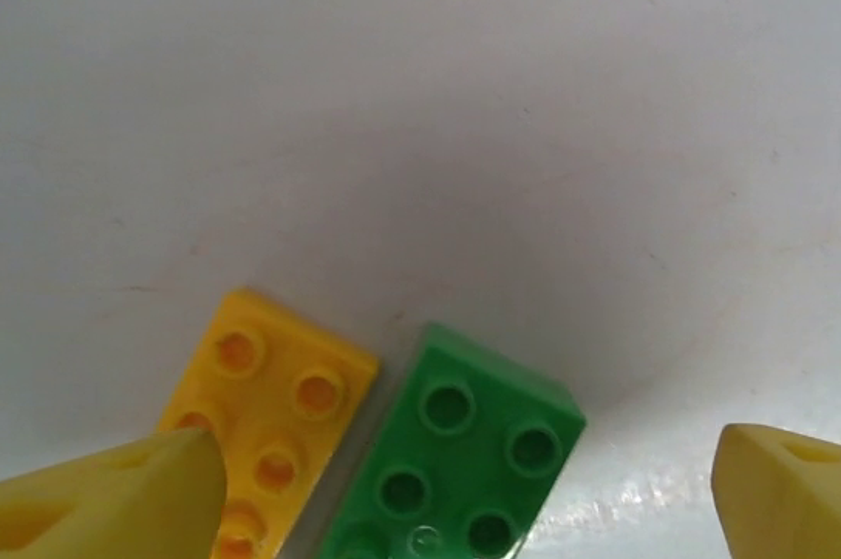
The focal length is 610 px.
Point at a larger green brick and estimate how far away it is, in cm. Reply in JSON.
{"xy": [478, 437], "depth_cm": 10.5}
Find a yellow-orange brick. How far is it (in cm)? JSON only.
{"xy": [279, 386], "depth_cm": 11.4}
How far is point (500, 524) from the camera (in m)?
0.106
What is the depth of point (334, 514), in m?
0.106
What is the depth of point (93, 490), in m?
0.072
